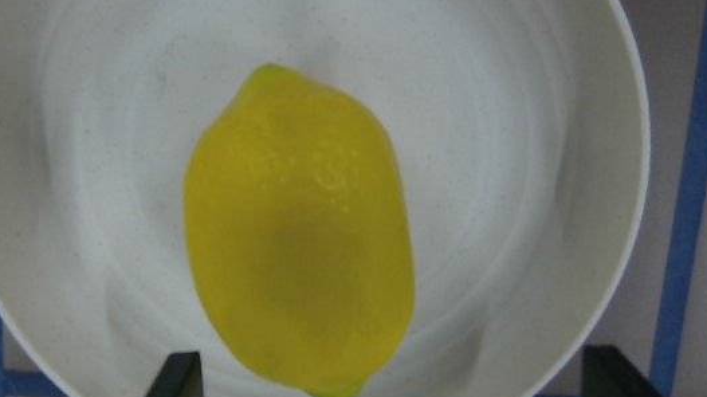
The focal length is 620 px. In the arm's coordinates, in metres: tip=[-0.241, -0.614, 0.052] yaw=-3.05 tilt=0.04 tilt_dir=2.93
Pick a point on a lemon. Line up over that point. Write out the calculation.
Lemon: at (295, 221)
Spot straight below the gripper: (388, 362)
Error right in the image ≈ -0.022 m
Error up in the image ≈ 0.040 m
Image right, in the arm's axes = (cos(yaw), sin(yaw)) = (cos(-3.05), sin(-3.05)) = (-0.996, -0.091)
Image up, in the arm's axes = (-sin(yaw), cos(yaw)) = (0.091, -0.996)
Move = error right × image right + error up × image up = -0.022 × (-0.996, -0.091) + 0.040 × (0.091, -0.996) = (0.026, -0.038) m
New position = tip + move = (-0.241, -0.614) + (0.026, -0.038) = (-0.215, -0.652) m
Length of the move = √(0.026² + (-0.038)²) = 0.046 m
Lined up before the move (within 0.02 m)? 0.046 ≥ 0.02, so no
